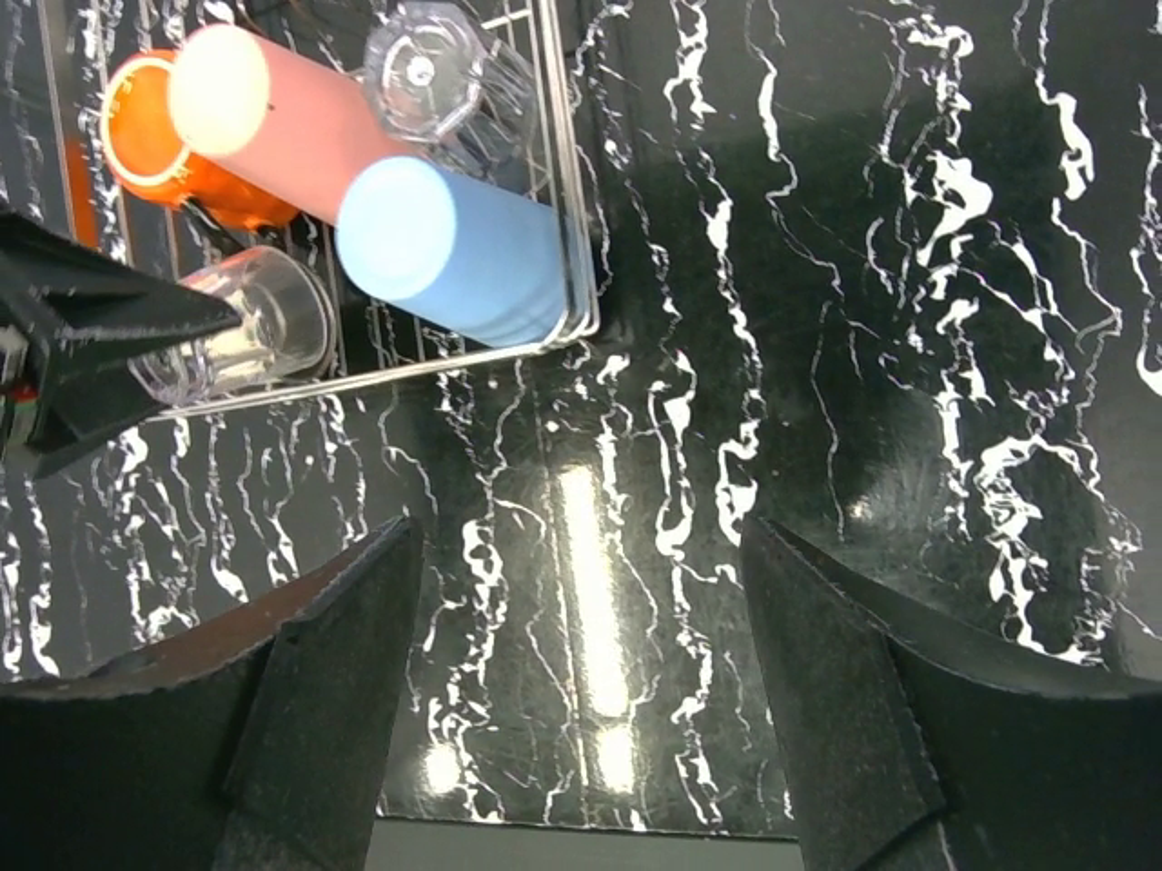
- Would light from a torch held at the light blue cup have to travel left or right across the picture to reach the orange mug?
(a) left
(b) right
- a
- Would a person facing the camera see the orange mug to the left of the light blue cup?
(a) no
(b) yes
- a
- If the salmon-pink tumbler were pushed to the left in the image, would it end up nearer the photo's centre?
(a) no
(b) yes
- a
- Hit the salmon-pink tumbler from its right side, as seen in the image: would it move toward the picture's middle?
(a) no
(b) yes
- a
